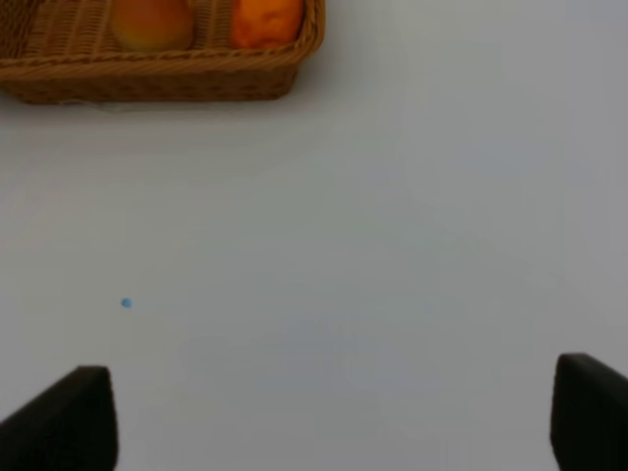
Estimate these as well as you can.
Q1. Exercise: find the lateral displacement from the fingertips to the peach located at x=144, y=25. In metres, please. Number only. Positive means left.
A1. 0.135

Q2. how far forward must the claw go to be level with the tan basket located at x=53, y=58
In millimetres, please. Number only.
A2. 350

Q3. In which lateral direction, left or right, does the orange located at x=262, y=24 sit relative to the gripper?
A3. left

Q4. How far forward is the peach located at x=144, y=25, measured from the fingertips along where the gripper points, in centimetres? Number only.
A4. 39.9

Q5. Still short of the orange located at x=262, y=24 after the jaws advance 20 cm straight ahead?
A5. Yes.

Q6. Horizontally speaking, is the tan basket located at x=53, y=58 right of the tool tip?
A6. No.

